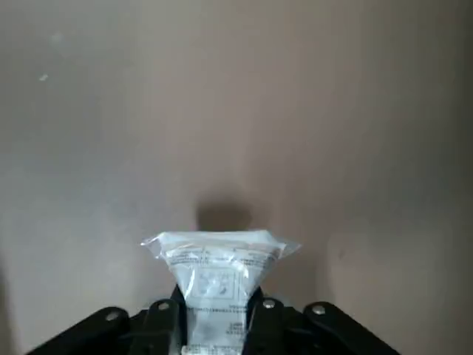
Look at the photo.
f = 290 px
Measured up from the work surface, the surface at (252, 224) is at 0.0 cm.
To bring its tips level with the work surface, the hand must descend 2.2 cm.
